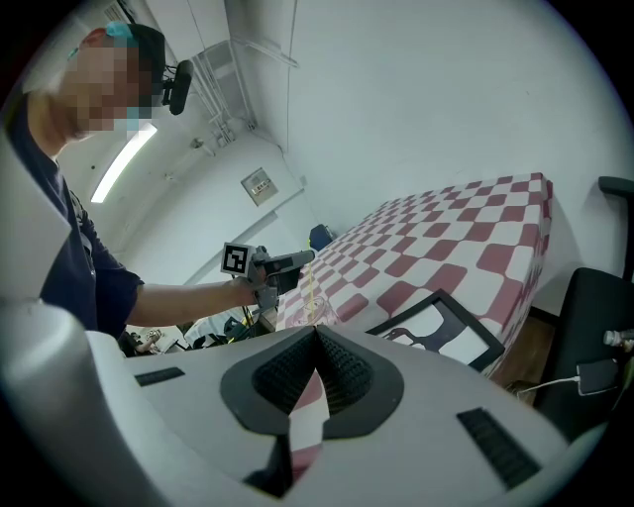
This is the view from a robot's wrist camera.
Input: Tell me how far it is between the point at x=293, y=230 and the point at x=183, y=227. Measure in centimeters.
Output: Close to 213.0 cm.
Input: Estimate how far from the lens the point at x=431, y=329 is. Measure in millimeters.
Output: The depth is 184 mm.
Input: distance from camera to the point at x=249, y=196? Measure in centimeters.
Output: 243.8 cm.
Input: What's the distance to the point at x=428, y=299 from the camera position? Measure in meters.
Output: Looks like 0.226 m.
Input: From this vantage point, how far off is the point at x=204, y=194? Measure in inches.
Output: 88.8 in or so.
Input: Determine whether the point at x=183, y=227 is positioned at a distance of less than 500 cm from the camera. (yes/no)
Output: Yes
